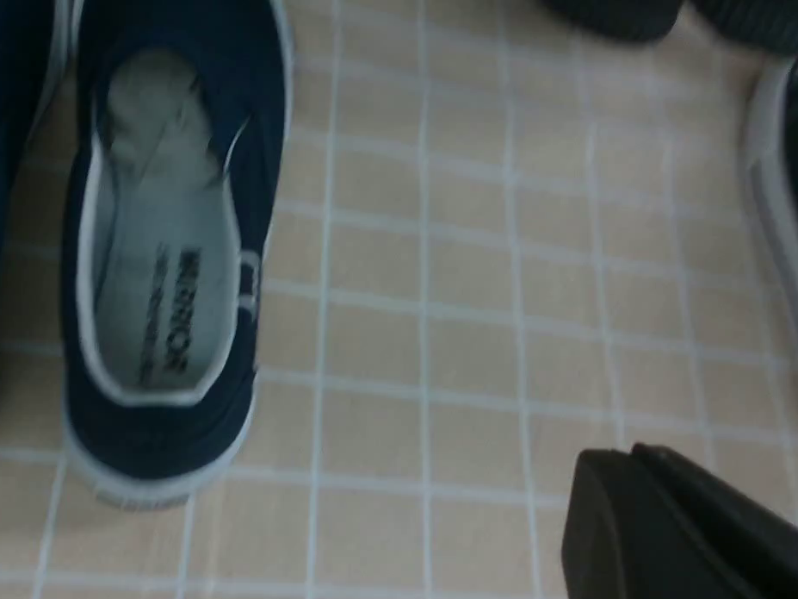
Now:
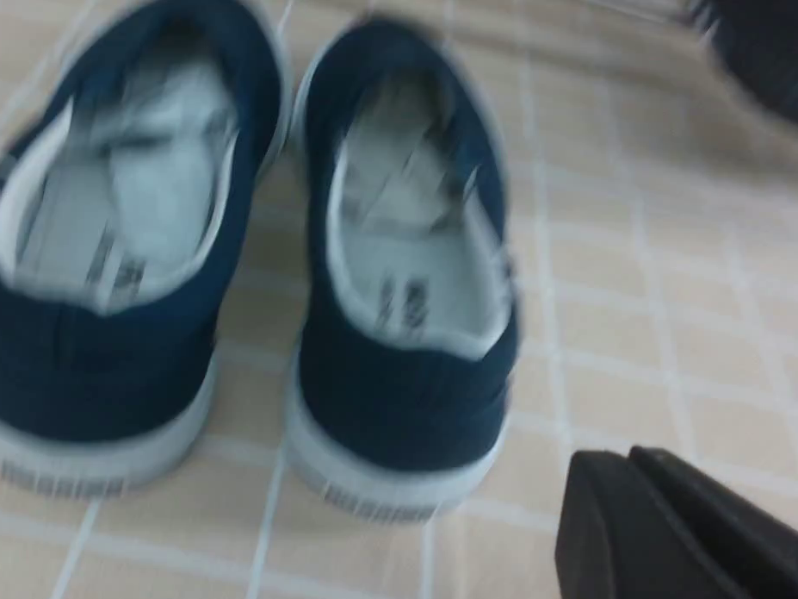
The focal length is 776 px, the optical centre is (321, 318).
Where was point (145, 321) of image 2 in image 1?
out of view
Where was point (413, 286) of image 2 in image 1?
[187, 256]
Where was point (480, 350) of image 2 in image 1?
[196, 398]
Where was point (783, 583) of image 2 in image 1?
on the gripper
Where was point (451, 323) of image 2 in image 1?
[218, 298]
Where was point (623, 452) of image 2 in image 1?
[373, 384]
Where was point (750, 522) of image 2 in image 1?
on the gripper
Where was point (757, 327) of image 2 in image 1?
[509, 237]
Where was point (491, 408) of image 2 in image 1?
[223, 419]
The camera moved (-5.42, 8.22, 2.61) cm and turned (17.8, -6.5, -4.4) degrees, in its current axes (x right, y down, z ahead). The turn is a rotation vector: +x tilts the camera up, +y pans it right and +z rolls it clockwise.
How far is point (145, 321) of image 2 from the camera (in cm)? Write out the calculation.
In image 1: out of view, so can't triangulate
Depth ~ 18.0 cm
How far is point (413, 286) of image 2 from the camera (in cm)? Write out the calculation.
In image 1: (187, 256)
Lens distortion: small
Without the rotation = (187, 256) rotated by (-17.8, 6.5, 4.4) degrees = (271, 493)
Disparity in y = 493 - 286 = 207 px
Pixels from centre = 493 - 318 = 175 px
Depth = (focal length * move down - pixels from centre * move ahead) / disparity = (776 * 8.22 - 175 * 2.61) / 207 = (6378.72 - 456.75) / 207 = 5921.97 / 207 = 28.6 cm
